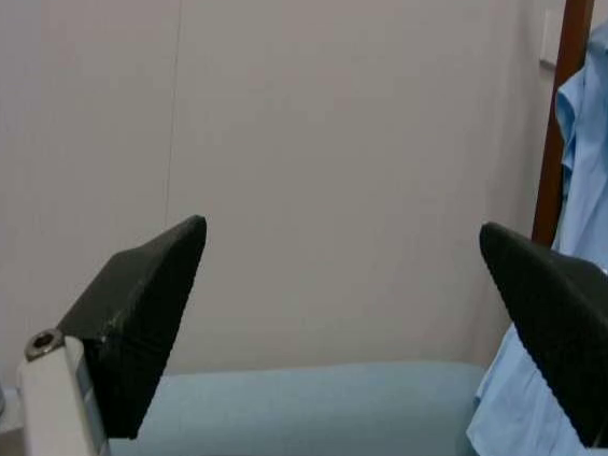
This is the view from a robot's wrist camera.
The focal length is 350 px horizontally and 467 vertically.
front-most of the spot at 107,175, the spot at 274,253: the spot at 107,175
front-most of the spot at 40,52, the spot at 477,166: the spot at 40,52
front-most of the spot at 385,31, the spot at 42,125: the spot at 42,125
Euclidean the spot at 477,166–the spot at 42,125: 77.2 centimeters
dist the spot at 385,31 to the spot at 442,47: 13.8 centimeters
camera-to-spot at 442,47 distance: 68.9 centimeters
